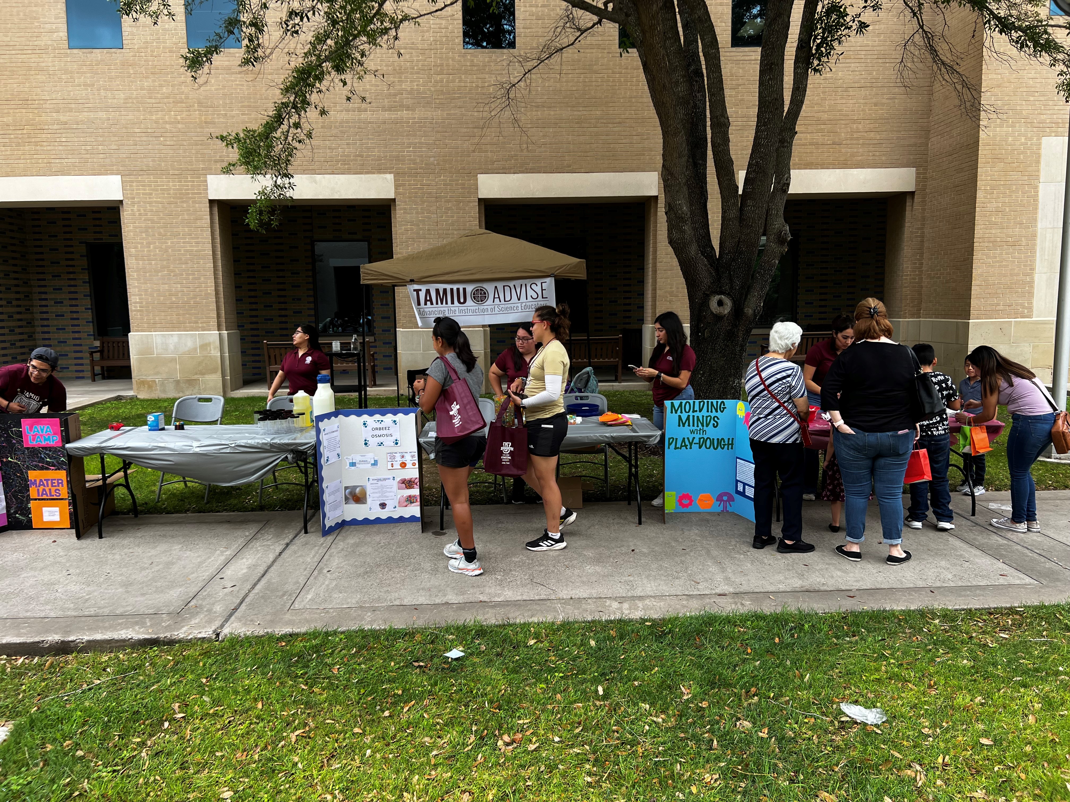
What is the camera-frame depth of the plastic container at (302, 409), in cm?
638.3
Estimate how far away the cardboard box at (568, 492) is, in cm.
645.3
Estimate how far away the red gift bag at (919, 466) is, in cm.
550.4
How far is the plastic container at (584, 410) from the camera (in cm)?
693.4
